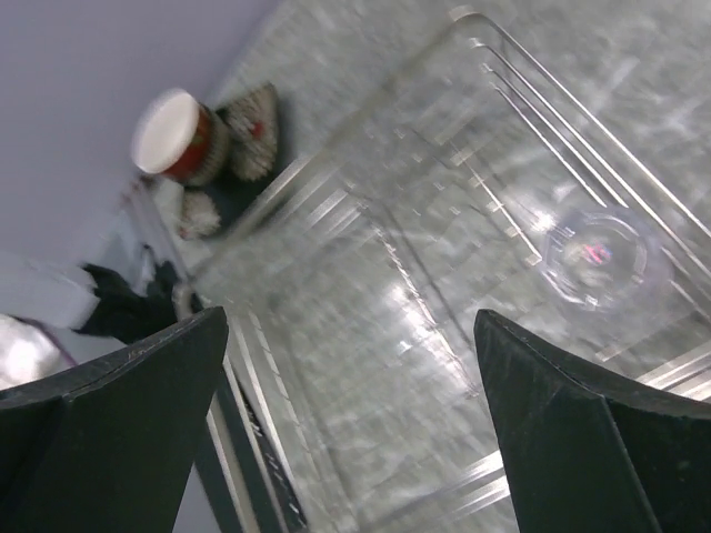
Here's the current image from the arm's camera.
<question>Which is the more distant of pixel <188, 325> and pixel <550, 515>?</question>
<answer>pixel <188, 325></answer>
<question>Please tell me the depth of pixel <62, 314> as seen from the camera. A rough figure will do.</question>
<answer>49 centimetres</answer>
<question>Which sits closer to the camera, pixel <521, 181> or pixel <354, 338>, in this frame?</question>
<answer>pixel <521, 181></answer>
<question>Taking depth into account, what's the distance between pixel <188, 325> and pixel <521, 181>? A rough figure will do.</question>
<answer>36 centimetres</answer>
